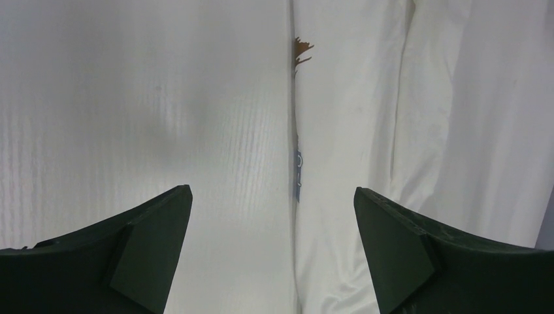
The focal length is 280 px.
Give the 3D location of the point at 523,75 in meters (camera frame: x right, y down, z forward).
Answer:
(0.384, -0.127, 0.434)

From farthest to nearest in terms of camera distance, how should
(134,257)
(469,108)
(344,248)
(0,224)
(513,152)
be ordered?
1. (513,152)
2. (469,108)
3. (344,248)
4. (0,224)
5. (134,257)

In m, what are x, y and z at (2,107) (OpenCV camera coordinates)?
(-0.165, -0.030, 0.168)

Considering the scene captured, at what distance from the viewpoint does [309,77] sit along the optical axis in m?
0.26

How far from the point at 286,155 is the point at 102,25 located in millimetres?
170

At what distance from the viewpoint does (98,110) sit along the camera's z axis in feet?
0.62

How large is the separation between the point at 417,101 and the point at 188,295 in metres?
0.32

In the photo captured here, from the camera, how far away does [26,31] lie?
0.17 m

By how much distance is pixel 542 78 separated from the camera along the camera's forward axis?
0.46 metres

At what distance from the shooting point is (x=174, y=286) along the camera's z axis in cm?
24.1

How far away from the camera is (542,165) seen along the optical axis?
0.53 m

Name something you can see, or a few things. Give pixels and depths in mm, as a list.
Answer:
- shirt (392, 131): 322 mm

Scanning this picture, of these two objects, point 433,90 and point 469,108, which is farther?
point 469,108

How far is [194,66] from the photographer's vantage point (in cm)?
21.2

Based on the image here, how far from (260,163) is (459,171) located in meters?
0.32

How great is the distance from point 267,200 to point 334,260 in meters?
0.12

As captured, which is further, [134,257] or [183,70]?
[183,70]

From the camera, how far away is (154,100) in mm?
204
